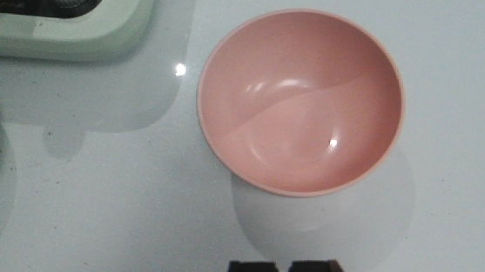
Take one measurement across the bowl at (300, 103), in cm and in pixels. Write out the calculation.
Real size ~ 13.9 cm
Edge pixels: (198, 102), (402, 102)
Apparent size = 402 - 198 = 204 px
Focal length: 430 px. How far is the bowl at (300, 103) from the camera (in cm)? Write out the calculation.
Distance = focal length * real size / apparent size = 430 * 13.9 / 204 = 29.3 cm
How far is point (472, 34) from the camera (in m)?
0.36
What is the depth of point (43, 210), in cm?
31.4
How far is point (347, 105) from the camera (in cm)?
31.2
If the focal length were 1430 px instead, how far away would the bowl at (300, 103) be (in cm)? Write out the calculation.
Distance = focal length * real size / apparent size = 1430 * 13.9 / 204 = 97.4 cm
